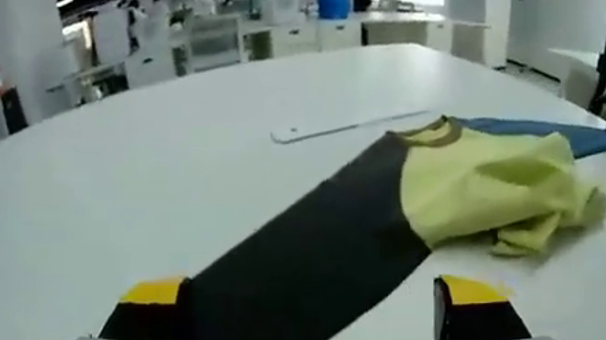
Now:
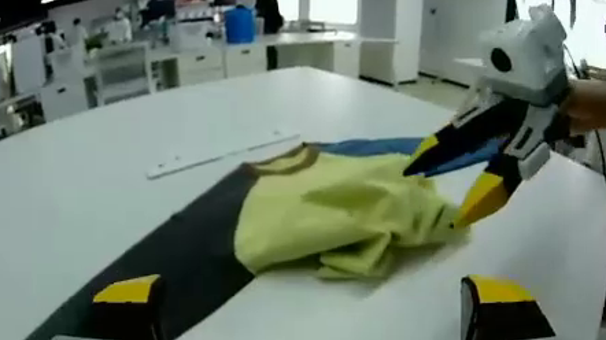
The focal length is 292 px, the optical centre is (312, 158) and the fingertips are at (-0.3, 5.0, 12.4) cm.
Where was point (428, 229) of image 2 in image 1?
[582, 211]
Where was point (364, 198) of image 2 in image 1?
[533, 174]
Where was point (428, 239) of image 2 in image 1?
[580, 220]
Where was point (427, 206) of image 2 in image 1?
[581, 187]
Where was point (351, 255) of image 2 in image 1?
[527, 231]
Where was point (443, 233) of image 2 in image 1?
[589, 216]
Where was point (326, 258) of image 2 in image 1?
[504, 233]
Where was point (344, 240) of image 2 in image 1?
[522, 215]
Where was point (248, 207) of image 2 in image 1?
[408, 178]
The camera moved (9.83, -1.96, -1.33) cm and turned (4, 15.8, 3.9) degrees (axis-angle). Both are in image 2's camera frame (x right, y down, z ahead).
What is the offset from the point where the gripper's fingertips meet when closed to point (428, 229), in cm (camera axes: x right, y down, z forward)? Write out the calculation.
In image 1: (582, 211)
Lens distortion: too large to triangulate
Depth by eye ≈ 27.3 cm
Right of the camera ≈ 11.8 cm
Down from the camera ≈ 7.3 cm
From the fingertips = (right, down, depth) − fingertips = (11.8, 7.3, 27.3) − (-0.3, 5.0, 12.4) = (12.1, 2.3, 14.9) cm
Between the fingers? no
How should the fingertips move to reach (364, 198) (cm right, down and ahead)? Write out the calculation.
In image 1: (533, 174)
Lens distortion: too large to triangulate
Depth by eye ≈ 28.0 cm
Right of the camera = (x − centre x) × depth ÷ focal length = (364 − 312) × 28.0 ÷ 292 = 5.0 cm
Down from the camera = (y − centre y) × depth ÷ focal length = (198 − 158) × 28.0 ÷ 292 = 3.8 cm
From the fingertips = (right, down, depth) − fingertips = (5.0, 3.8, 28.0) − (-0.3, 5.0, 12.4) = (5.3, -1.2, 15.6) cm
Between the fingers? no
